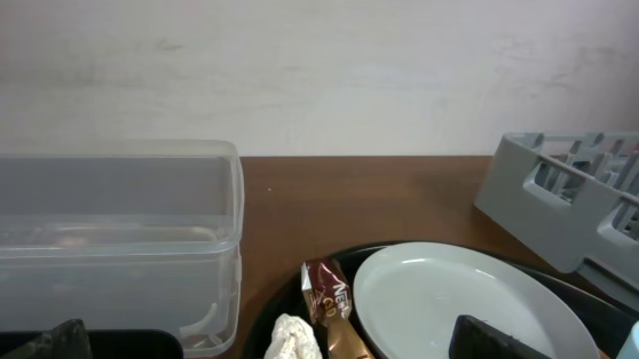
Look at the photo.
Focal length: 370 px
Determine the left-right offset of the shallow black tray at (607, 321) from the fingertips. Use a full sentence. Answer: The TCP must translate sideways to align with the shallow black tray at (607, 321), by 29.4 centimeters to the right.
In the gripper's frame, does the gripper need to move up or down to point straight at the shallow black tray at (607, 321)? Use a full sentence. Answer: In gripper coordinates, pointing straight at the shallow black tray at (607, 321) requires the gripper to move down.
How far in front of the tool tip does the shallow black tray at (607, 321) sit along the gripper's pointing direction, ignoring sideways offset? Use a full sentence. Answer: In the gripper's forward direction, the gap from the tips to the shallow black tray at (607, 321) measures 17.7 centimeters.
